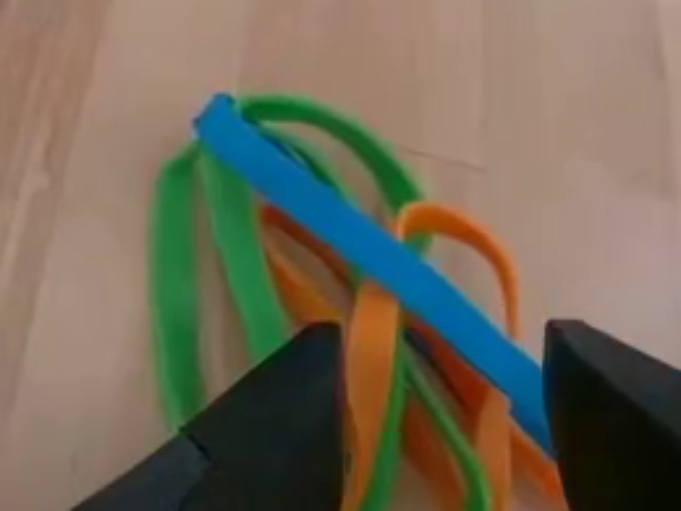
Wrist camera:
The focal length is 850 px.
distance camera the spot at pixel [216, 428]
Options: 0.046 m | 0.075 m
0.075 m
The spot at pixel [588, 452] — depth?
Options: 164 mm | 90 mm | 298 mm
90 mm
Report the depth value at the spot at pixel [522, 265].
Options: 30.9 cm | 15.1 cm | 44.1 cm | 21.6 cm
15.1 cm
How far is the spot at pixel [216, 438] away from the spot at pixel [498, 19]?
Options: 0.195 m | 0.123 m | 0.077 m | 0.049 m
0.123 m
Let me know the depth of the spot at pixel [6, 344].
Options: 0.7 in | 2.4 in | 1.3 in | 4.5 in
4.5 in
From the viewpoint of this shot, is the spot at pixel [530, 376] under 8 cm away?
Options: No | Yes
No
